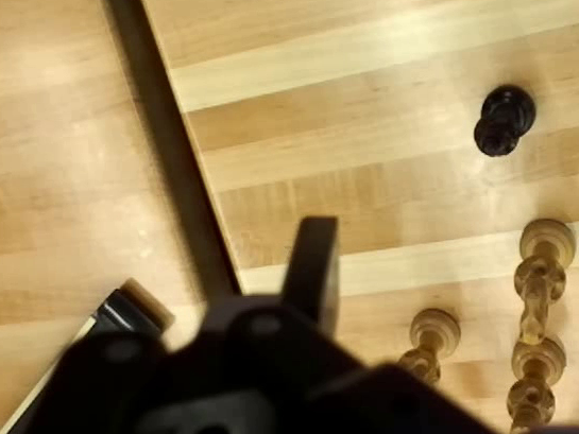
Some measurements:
In camera coordinates, point column 38, row 20 has a depth of 50 centimetres.
In this image, the depth of point column 125, row 119 is roughly 50 centimetres.
The difference in camera distance, point column 445, row 265 minus point column 322, row 297, is 32 centimetres.
The camera sees point column 354, row 287 at a depth of 48 centimetres.
